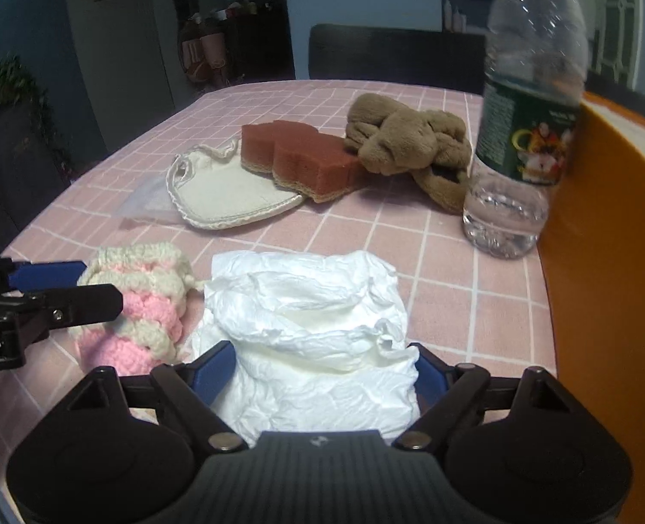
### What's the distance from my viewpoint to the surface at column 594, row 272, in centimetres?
11.6 cm.

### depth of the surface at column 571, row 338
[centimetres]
12.7 cm.

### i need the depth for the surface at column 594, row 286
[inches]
4.5 in.

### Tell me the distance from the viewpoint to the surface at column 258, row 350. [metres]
0.133 m.

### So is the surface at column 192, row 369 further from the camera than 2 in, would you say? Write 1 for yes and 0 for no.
1

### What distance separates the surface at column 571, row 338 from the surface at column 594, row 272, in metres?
0.036 m.

